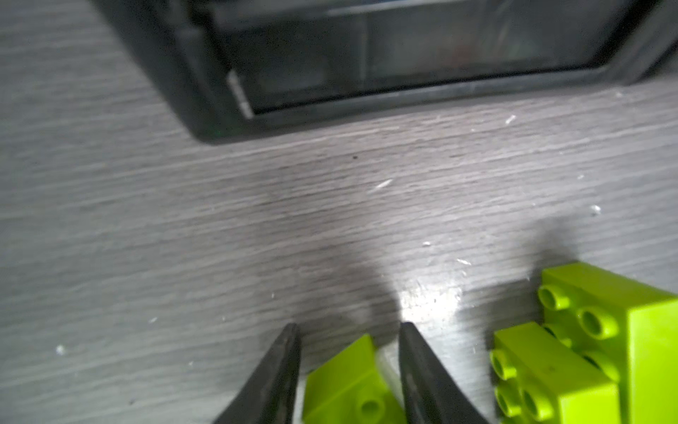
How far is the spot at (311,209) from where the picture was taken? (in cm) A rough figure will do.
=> Approximately 9 cm.
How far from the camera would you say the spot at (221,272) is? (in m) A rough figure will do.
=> Maybe 0.09 m.
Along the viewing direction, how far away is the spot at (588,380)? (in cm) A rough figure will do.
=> About 8 cm.
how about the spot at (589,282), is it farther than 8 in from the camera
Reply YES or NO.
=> NO.
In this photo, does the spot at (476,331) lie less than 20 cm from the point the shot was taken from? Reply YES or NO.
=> YES.
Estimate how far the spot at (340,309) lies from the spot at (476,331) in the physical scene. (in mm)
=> Approximately 60 mm.
